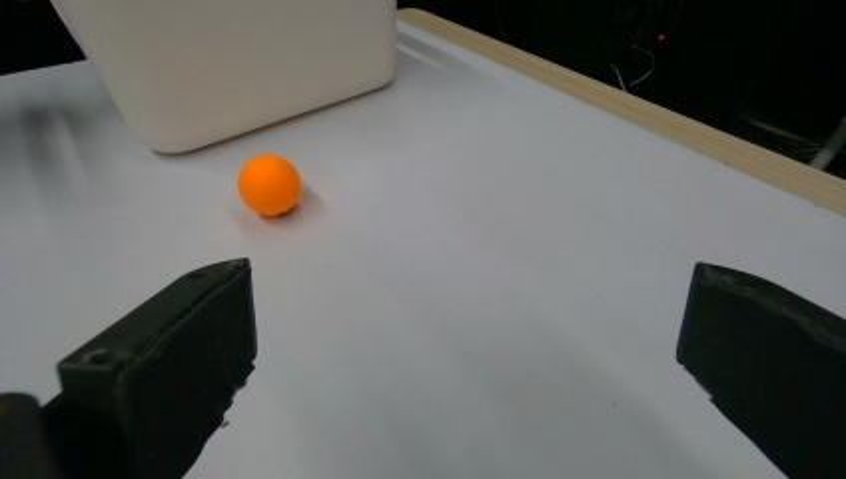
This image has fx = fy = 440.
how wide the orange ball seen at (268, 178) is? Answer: 1.5 inches
